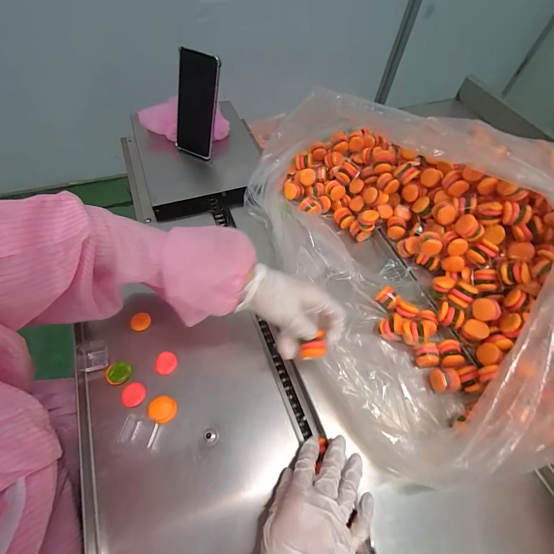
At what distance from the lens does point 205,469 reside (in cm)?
34.8

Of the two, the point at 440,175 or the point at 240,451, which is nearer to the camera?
the point at 240,451

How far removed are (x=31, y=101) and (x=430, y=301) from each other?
862mm

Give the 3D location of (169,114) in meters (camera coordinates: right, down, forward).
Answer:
(-0.205, -0.311, 0.576)

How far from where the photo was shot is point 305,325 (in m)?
0.320

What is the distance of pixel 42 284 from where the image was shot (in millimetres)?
275

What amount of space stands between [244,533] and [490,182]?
0.546 metres

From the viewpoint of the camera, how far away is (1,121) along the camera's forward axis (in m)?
0.647

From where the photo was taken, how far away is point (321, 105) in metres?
0.487

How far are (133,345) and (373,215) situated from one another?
418 mm

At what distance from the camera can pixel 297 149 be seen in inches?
22.49

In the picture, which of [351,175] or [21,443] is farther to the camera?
[351,175]

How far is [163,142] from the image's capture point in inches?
23.99

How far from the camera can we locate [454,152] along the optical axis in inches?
16.07

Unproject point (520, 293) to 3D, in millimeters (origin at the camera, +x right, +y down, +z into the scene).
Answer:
(332, 23, 410)

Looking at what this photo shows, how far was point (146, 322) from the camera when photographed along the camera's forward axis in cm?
42.9

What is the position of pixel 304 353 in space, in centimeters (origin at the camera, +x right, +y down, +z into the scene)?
(3.1, 8.7, 34.1)

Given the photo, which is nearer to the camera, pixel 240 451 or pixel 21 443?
pixel 21 443

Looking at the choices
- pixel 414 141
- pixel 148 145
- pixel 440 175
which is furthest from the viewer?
pixel 148 145

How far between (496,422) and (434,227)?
283 mm

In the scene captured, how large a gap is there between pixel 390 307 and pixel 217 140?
462 millimetres

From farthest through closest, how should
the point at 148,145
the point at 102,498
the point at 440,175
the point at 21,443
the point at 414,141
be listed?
the point at 148,145
the point at 440,175
the point at 414,141
the point at 102,498
the point at 21,443

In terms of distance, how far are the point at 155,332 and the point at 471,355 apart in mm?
448
